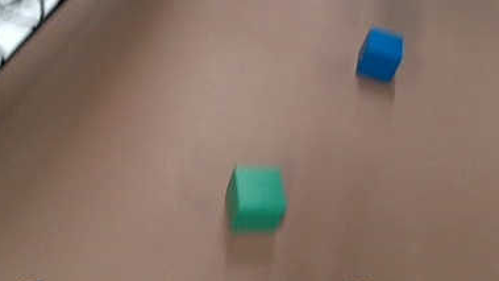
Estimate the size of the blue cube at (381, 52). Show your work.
True size ~ 7.1 cm
Edge pixels: (374, 79), (387, 31)
Size in pixels = sqrt((387 - 374)**2 + (79 - 31)**2) = 50 px
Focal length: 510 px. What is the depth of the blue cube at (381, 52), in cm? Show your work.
Depth = focal length * true size / size in pixels = 510 * 7.1 / 50 = 72.4 cm
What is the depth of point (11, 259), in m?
0.474
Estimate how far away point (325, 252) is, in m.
0.538
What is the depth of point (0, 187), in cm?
52.0
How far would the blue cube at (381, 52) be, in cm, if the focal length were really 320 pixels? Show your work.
Depth = focal length * true size / size in pixels = 320 * 7.1 / 50 = 45.4 cm
